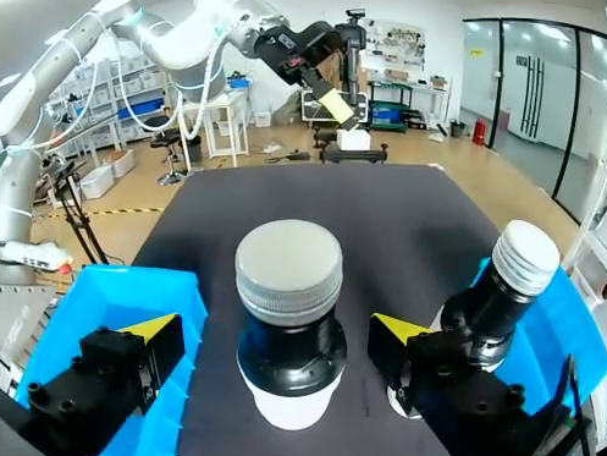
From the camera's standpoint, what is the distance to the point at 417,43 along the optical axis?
10.650 feet

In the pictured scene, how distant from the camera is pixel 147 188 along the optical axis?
2194 millimetres

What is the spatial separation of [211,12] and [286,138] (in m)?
2.984

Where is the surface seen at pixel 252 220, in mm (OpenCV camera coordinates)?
(-90, -13, 447)

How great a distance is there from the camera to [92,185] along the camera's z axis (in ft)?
6.487

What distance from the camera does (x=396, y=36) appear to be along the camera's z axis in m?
3.199

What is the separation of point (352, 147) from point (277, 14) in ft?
7.174

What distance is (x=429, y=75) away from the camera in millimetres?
3579

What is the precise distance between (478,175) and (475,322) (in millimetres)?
3099

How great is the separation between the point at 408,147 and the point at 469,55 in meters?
2.622

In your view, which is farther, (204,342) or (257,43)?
(257,43)

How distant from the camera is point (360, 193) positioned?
0.522 meters

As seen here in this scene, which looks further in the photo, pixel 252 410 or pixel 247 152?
pixel 247 152

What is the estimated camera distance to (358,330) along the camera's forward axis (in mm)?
274

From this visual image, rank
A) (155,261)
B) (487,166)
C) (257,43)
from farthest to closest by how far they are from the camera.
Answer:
(487,166) → (155,261) → (257,43)

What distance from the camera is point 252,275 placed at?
0.272ft

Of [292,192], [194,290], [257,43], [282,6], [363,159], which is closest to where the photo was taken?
[194,290]

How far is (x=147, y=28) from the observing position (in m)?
0.370

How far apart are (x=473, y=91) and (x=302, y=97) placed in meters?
3.108

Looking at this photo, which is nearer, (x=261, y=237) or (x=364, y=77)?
(x=261, y=237)

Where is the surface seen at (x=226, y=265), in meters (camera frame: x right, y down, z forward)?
(-0.110, 0.054, 0.356)

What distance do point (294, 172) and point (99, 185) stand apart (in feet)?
8.467

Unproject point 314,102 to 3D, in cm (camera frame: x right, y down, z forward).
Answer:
(16.9, -171.5, 323.5)
